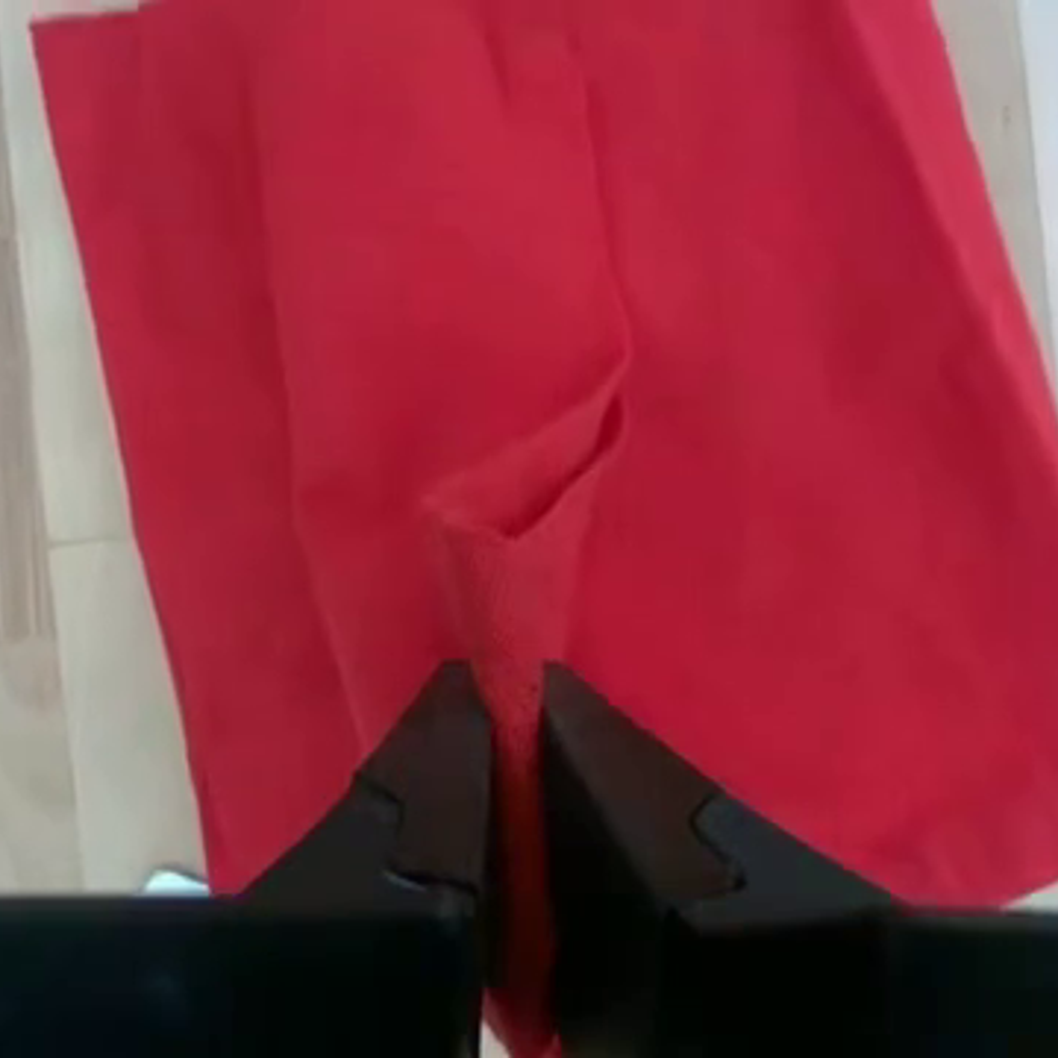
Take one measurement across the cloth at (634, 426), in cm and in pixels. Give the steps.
Physical size ≈ 20.5 cm
Edges: (150, 584), (1020, 301)
Apparent size = √((1020 − 150)² + (584 − 301)²) = 915 px
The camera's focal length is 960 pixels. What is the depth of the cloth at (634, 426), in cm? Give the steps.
Distance from the camera = focal length × physical size / apparent size = 960 × 20.5 / 915 = 21.5 cm
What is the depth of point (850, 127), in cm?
21.0
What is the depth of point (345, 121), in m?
0.211
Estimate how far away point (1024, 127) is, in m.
0.217
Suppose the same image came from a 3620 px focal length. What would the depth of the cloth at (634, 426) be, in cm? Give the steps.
Distance from the camera = focal length × physical size / apparent size = 3620 × 20.5 / 915 = 81.1 cm
